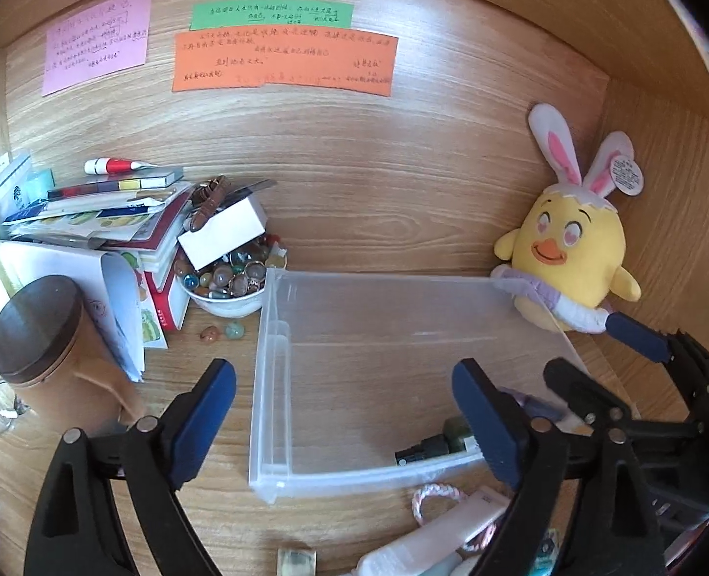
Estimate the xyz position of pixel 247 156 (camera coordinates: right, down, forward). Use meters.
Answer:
(-0.105, -0.129, 0.262)

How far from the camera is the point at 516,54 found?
8.67 inches

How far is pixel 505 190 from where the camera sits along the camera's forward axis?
340 mm

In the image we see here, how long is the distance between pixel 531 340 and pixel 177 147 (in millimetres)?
409

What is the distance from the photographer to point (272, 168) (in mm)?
277

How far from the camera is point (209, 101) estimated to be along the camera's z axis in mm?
217

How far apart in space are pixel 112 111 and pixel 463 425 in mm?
422

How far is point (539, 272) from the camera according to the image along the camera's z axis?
0.952 feet

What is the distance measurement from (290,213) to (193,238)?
0.116 meters

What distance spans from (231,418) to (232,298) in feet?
0.332

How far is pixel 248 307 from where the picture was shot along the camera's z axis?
0.843 feet

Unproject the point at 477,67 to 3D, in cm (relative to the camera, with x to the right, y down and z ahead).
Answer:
(13.2, -23.0, 23.3)

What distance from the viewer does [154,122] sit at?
21.2 cm

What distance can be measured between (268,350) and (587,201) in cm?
35.4

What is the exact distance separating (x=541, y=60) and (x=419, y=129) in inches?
7.53

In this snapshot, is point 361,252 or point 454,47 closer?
point 454,47

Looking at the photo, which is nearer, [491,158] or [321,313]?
[321,313]

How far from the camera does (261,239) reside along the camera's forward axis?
28.7cm

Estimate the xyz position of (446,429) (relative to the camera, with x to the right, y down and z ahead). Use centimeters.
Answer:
(6.7, 10.2, 19.3)

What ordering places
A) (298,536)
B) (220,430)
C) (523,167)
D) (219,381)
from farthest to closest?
(523,167) → (220,430) → (298,536) → (219,381)

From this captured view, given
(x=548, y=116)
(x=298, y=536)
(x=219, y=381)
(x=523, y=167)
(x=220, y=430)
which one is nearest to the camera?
(x=219, y=381)

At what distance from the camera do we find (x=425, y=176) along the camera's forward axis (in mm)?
313

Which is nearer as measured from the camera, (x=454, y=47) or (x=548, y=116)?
(x=454, y=47)
